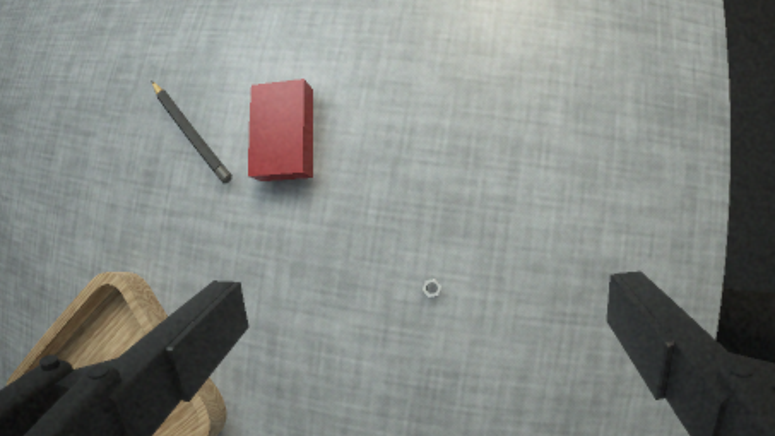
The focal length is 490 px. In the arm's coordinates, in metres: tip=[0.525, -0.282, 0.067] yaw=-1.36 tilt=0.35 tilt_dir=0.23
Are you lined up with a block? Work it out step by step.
Block: pixel (281, 130)
Where the gripper would land: (442, 280)
Gap right in the picture ≈ -0.092 m
Gap up in the picture ≈ 0.087 m
Picture right, in the arm's axes = (cos(yaw), sin(yaw)) = (cos(-1.36), sin(-1.36)) = (0.209, -0.978)
Picture up, in the arm's axes = (-sin(yaw), cos(yaw)) = (0.978, 0.209)
Move = gap right × picture right + gap up × picture up = -0.092 × (0.209, -0.978) + 0.087 × (0.978, 0.209) = (0.066, 0.108) m
Target = tip + move = (0.525, -0.282) + (0.066, 0.108) = (0.591, -0.174) m
Distance to move = √(0.066² + 0.108²) = 0.127 m
Lined up (within 0.02 m)? 0.127 ≥ 0.02, so no
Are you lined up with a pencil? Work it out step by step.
Pencil: pixel (192, 135)
Where the gripper would land: (442, 280)
Gap right in the picture ≈ -0.161 m
Gap up in the picture ≈ 0.091 m
Picture right, in the arm's axes = (cos(yaw), sin(yaw)) = (cos(-1.36), sin(-1.36)) = (0.209, -0.978)
Picture up, in the arm's axes = (-sin(yaw), cos(yaw)) = (0.978, 0.209)
Move = gap right × picture right + gap up × picture up = -0.161 × (0.209, -0.978) + 0.091 × (0.978, 0.209) = (0.055, 0.176) m
Target = tip + move = (0.525, -0.282) + (0.055, 0.176) = (0.580, -0.106) m
Distance to move = √(0.055² + 0.176²) = 0.184 m
Lined up (within 0.02 m)? 0.184 ≥ 0.02, so no
